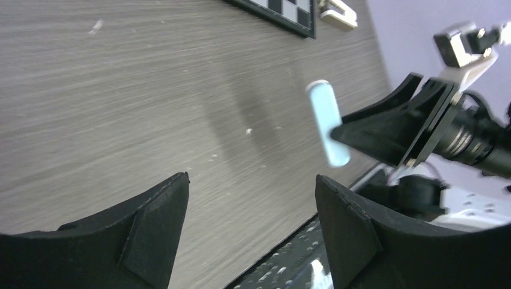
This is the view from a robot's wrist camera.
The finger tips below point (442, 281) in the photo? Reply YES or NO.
NO

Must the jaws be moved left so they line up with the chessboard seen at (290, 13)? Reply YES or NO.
NO

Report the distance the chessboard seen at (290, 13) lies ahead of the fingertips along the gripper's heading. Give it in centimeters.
41.0 centimeters

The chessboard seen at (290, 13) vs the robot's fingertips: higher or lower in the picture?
higher

